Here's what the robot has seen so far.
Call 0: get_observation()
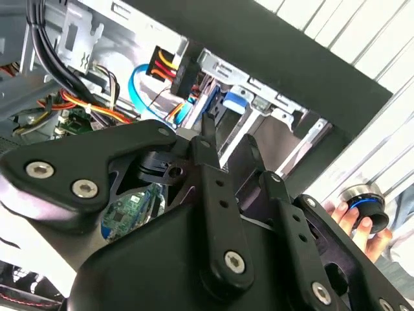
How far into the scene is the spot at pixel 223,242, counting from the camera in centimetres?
Looks like 6.8 cm.
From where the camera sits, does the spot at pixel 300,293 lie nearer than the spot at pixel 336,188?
Yep.
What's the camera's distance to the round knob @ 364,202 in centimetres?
Looks like 39.4 cm.
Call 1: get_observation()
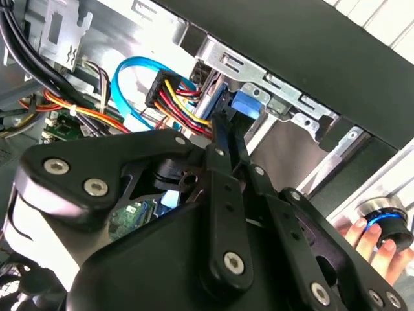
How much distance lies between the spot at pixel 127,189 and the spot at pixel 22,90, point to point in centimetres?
Around 21.2 cm.
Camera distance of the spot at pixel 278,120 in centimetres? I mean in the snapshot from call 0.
About 29.6 cm from the camera.
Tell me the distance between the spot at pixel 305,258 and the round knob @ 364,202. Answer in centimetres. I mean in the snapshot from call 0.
My estimate is 38.6 cm.
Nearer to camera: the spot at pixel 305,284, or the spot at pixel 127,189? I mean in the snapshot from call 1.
That's the spot at pixel 305,284.
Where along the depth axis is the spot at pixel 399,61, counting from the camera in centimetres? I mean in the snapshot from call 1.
Close to 11.7 cm.
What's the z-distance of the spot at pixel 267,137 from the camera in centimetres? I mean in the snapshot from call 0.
31.1 cm or so.
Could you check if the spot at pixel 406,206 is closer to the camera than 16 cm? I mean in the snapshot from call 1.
Nope.
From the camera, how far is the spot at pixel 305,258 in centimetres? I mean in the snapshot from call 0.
Approximately 7.6 cm.
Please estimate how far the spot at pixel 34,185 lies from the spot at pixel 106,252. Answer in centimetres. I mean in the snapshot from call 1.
Roughly 2.6 cm in a straight line.
